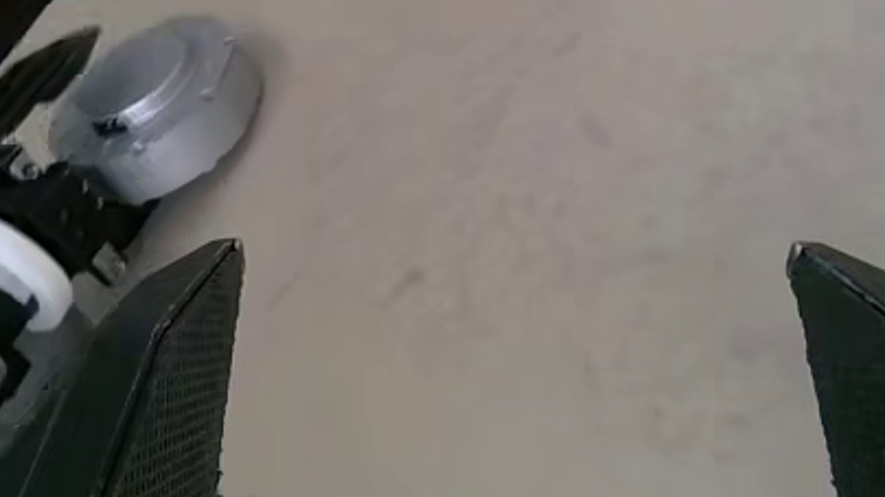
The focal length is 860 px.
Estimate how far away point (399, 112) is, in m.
0.315
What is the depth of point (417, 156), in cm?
29.7
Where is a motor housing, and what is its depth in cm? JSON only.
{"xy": [154, 108], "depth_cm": 36.2}
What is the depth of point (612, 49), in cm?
26.8
